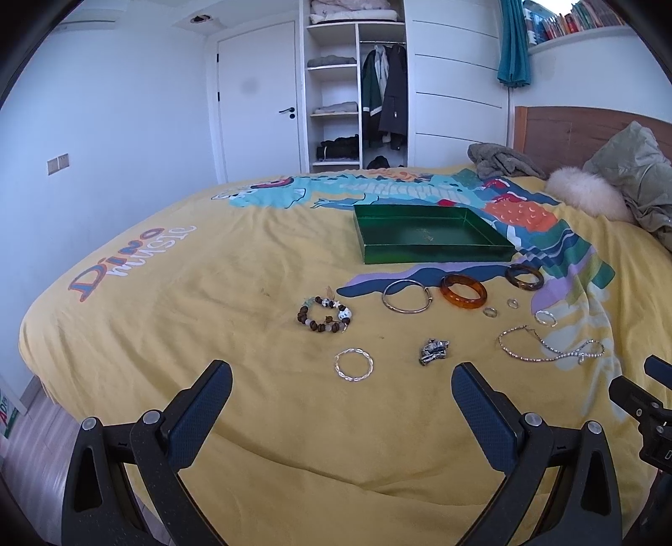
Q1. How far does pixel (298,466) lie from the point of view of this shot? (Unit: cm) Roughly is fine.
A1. 18 centimeters from the camera.

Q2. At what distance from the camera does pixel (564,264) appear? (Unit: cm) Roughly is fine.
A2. Maybe 38 centimeters.

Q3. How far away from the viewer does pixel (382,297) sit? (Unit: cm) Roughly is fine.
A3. 35 centimeters, roughly.

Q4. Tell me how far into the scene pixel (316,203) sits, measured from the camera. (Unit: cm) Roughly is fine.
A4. It's 71 centimeters away.

